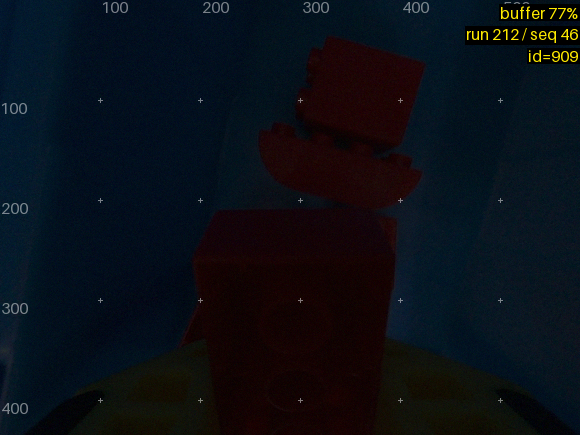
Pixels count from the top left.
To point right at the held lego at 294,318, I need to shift 1 millimetre to the left and 32 millimetres up.
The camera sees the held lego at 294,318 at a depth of 59 millimetres.
